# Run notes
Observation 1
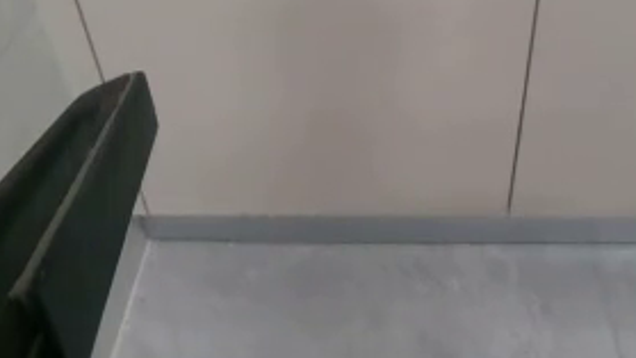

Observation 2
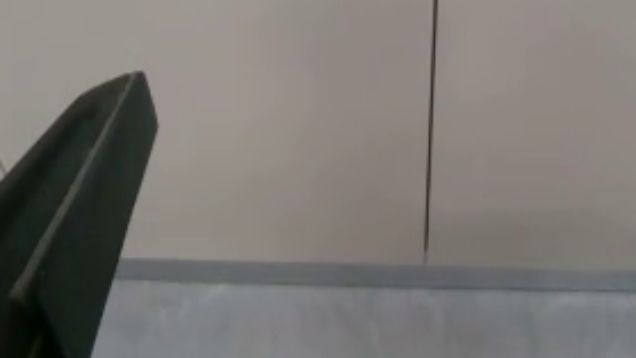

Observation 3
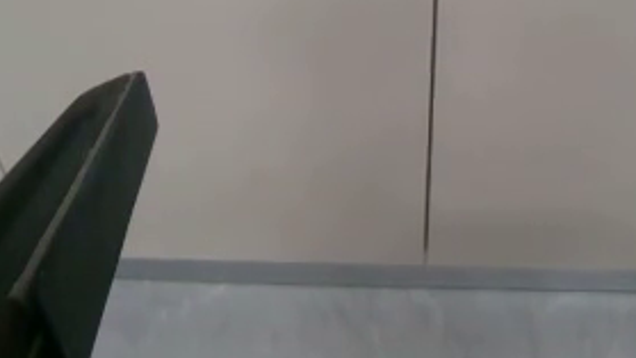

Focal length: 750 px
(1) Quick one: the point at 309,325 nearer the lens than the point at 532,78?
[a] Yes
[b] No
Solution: b
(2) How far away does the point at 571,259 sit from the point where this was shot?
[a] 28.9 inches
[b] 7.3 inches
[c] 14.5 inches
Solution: a
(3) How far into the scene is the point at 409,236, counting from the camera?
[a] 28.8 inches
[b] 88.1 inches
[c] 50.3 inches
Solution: a
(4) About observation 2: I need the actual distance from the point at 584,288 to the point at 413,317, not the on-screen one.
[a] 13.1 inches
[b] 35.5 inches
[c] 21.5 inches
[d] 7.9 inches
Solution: d
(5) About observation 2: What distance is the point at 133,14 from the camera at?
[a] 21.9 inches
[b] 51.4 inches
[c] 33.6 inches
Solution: a
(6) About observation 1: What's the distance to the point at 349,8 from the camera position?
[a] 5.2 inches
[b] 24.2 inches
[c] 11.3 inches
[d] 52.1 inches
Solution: b
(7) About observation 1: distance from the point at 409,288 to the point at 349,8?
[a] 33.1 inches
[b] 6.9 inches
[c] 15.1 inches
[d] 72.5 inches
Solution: c
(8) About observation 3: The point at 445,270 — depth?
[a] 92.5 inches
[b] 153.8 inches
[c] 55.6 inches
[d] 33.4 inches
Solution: d
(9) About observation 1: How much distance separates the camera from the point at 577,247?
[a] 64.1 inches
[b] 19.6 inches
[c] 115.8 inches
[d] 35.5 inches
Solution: d
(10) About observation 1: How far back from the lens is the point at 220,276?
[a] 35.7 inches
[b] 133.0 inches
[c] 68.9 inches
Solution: a
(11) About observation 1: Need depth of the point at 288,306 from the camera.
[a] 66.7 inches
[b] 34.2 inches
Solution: b
